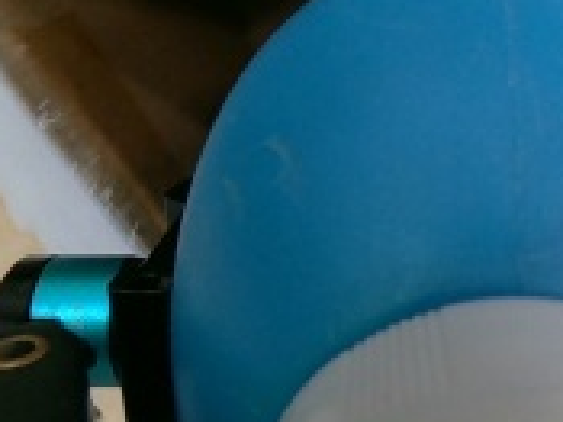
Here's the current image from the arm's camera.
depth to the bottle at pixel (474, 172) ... 7.9cm
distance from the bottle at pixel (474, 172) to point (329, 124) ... 1.8cm
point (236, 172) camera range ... 9.0cm
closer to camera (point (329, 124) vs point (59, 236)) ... point (329, 124)
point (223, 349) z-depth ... 8.9cm
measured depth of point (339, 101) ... 8.5cm
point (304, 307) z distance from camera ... 8.2cm
